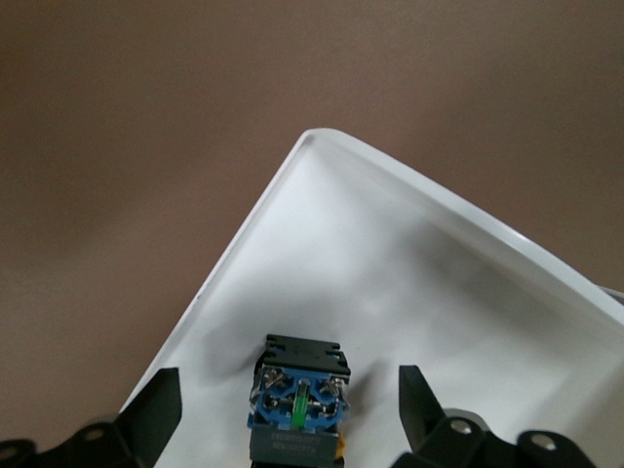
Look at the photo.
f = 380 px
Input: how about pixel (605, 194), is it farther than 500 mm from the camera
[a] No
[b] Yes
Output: a
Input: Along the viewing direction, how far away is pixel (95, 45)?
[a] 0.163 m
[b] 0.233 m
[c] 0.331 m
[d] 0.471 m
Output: c
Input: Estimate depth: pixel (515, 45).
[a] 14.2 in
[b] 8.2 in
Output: a
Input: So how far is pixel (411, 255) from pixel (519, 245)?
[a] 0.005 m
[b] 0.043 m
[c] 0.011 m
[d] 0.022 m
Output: b
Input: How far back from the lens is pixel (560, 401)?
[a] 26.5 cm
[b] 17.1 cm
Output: b
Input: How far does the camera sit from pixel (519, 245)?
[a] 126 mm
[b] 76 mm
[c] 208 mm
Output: a
